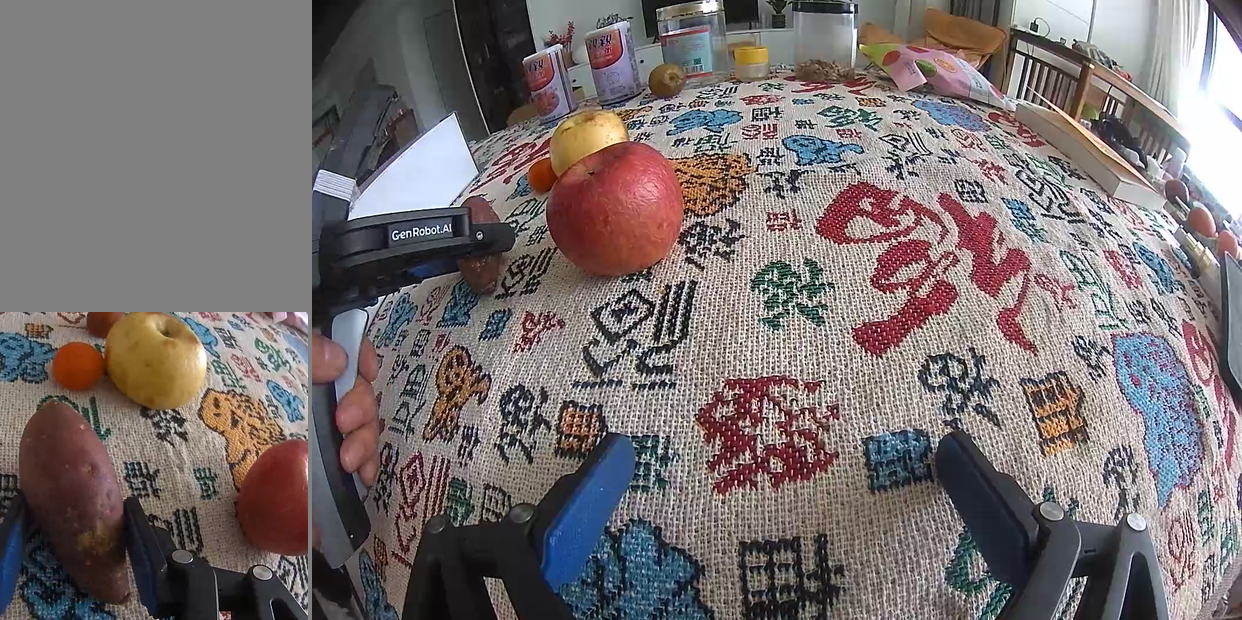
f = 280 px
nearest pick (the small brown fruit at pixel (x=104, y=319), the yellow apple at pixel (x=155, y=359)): yellow apple
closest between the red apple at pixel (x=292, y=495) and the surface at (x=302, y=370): red apple at pixel (x=292, y=495)
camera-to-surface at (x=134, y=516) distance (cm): 10.9
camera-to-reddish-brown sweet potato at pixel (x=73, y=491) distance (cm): 9.9
